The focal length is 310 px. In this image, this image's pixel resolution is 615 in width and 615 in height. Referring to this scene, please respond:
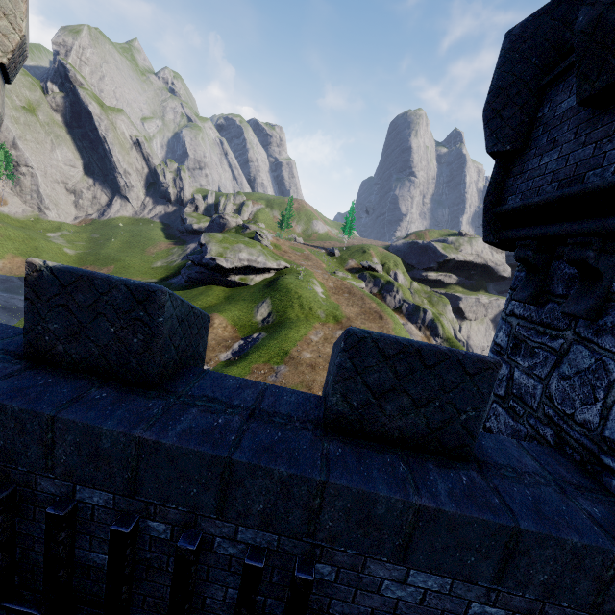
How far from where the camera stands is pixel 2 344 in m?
3.17

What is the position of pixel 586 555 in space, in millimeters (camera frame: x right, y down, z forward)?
(1943, 1729, 2141)

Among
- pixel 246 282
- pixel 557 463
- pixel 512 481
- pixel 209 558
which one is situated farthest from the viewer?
pixel 246 282

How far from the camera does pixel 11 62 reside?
546 centimetres

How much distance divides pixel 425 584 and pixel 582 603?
110cm

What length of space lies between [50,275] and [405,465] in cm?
355

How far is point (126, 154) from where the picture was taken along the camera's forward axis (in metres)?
79.4

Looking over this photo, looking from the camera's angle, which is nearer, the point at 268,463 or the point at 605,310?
the point at 268,463

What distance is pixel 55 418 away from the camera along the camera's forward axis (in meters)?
2.32

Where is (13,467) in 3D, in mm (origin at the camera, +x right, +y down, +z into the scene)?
(-2327, 1268, 2438)

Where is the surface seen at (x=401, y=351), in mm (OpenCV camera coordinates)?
(804, 375, 2639)

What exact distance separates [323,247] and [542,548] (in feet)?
231

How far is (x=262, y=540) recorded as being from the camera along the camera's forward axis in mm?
2357

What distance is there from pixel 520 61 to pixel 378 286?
51.8 metres

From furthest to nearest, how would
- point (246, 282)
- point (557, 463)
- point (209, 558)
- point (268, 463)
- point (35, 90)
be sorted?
point (35, 90)
point (246, 282)
point (557, 463)
point (209, 558)
point (268, 463)

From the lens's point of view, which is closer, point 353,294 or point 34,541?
point 34,541

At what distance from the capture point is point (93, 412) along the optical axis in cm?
242

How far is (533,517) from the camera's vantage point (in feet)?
7.39

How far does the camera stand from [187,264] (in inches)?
2108

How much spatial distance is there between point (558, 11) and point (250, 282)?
42.1m

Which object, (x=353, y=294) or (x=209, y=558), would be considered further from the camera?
(x=353, y=294)

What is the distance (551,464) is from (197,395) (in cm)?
351

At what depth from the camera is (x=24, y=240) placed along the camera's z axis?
56.4m
